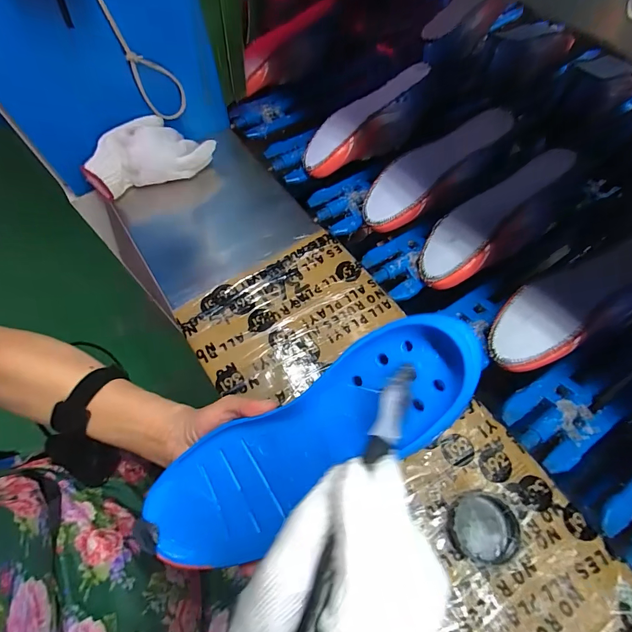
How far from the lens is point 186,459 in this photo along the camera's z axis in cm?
29.5

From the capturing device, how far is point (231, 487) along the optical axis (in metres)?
0.288

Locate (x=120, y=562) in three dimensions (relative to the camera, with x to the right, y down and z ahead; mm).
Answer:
(-160, 202, 295)

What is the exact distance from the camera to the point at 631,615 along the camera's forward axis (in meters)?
0.322

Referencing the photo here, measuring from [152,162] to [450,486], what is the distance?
579mm

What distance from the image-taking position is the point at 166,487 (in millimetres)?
291

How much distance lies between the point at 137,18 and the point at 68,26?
0.193 m

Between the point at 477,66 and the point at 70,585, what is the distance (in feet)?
2.953

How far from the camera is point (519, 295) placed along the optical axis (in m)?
0.460

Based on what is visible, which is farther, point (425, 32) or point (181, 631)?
point (425, 32)

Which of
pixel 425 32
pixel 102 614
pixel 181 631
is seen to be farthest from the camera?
pixel 425 32

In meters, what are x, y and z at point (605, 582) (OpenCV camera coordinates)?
(0.268, 0.247, 0.333)

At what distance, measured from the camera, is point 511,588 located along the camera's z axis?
33.2 cm

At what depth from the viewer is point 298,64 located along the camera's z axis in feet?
2.366

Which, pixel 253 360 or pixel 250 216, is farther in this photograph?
pixel 250 216

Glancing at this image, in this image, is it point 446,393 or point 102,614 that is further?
point 102,614

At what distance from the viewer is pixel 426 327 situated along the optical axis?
0.795 feet

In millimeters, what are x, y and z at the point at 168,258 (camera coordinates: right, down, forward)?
(-317, -122, 788)

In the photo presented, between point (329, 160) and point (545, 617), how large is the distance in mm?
610

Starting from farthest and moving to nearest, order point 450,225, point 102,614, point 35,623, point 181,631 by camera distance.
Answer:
point 450,225, point 181,631, point 102,614, point 35,623

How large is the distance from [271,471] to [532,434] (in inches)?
12.68

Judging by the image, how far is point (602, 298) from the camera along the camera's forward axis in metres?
0.421

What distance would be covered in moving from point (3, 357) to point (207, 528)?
24.1cm
